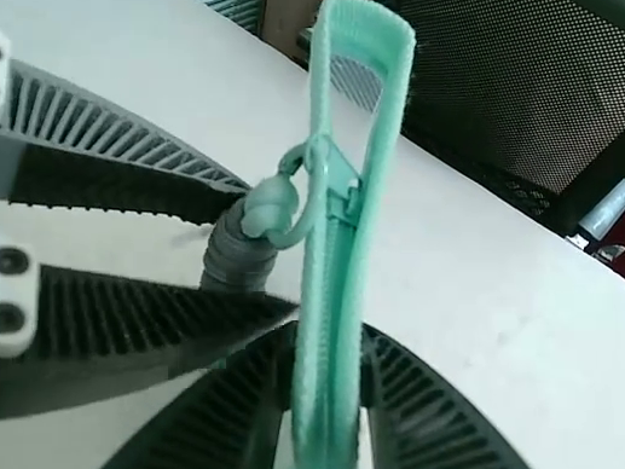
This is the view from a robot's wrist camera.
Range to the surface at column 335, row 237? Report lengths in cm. about 12.7 cm
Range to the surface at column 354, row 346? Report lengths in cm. about 11.7 cm
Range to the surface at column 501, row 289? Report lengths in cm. about 40.2 cm
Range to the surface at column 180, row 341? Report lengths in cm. about 12.4 cm
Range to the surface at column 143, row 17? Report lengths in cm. about 46.5 cm
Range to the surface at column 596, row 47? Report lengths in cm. about 51.4 cm
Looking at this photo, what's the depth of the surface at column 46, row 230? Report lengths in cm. about 31.8 cm
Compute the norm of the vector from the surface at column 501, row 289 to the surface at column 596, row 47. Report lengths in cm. about 27.7 cm
